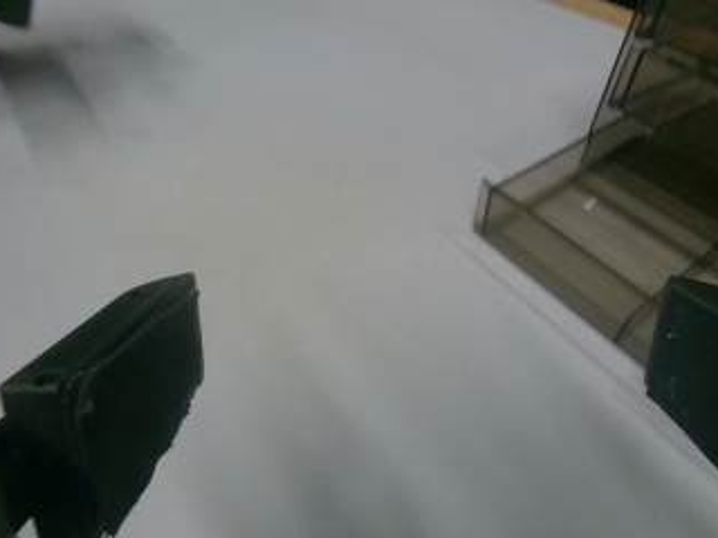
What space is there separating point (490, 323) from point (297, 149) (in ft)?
0.492

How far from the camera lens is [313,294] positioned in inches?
8.00

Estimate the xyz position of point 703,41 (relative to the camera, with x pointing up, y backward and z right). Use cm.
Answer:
(9.1, -18.9, 13.7)

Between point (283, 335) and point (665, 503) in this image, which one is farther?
point (283, 335)

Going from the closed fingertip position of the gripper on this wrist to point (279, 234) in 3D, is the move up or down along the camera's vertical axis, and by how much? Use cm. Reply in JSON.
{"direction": "up", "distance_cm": 2.3}

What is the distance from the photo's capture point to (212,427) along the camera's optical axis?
16.5cm

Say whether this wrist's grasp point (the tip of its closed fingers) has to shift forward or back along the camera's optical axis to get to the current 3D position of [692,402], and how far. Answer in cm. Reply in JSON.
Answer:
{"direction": "back", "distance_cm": 3.5}

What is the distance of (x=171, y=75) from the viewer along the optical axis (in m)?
0.339

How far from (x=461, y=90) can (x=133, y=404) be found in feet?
0.987

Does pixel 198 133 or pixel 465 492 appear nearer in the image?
pixel 465 492

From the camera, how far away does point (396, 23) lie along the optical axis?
39.4 cm

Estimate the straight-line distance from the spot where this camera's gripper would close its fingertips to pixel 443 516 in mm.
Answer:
76

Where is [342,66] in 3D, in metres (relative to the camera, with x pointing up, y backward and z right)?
(0.143, -0.342, -0.012)

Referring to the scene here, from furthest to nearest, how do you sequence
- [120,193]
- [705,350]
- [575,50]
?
1. [575,50]
2. [120,193]
3. [705,350]

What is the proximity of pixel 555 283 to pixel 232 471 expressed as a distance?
5.49 inches

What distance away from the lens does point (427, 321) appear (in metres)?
0.193

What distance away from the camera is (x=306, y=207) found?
0.790ft

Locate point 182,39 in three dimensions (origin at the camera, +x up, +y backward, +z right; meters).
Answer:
(0.178, -0.380, -0.136)

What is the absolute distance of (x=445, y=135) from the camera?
28.1 cm

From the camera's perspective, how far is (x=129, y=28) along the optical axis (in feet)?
1.306

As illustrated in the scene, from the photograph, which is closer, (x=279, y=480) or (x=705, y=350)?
(x=705, y=350)

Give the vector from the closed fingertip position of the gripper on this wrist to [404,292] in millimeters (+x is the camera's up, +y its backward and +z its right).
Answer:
(-3, -91, 7)

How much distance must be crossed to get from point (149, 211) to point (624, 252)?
8.85 inches

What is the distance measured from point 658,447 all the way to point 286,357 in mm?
131

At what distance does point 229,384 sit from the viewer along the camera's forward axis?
0.176 meters

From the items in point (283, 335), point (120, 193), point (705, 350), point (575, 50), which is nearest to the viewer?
point (705, 350)

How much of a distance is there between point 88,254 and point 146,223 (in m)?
0.029
